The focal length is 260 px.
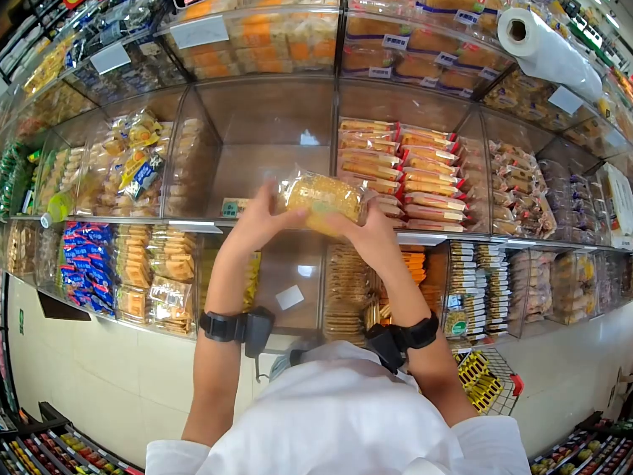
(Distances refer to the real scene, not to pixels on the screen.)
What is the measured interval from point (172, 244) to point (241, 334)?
14.18 inches

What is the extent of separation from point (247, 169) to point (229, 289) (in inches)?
15.11

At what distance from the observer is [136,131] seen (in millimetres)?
471

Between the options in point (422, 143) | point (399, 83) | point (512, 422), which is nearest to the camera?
point (512, 422)

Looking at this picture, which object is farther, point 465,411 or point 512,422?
point 465,411

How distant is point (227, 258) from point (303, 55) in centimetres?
36.5

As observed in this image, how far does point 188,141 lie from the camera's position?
509mm

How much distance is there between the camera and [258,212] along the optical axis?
31.6 centimetres

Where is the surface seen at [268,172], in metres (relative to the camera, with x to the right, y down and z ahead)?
(-0.115, -0.152, 0.591)

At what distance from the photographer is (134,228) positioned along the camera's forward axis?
561 millimetres

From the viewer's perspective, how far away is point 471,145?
0.511 m

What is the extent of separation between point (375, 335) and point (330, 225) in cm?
15.7

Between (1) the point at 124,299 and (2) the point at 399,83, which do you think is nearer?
(2) the point at 399,83

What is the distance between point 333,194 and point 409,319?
191 mm

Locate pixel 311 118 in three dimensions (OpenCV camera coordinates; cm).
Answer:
(-1.6, -33.6, 67.9)

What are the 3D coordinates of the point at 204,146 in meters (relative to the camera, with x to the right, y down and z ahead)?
(-0.273, -0.222, 0.558)

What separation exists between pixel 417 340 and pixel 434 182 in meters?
0.335

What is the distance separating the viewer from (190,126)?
51.5 cm

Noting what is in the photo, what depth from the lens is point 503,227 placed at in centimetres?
43.9

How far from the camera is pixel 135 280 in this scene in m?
0.557

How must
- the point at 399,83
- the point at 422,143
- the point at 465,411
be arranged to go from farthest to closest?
the point at 422,143 > the point at 399,83 > the point at 465,411

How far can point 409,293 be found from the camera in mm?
305

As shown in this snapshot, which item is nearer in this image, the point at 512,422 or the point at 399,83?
the point at 512,422
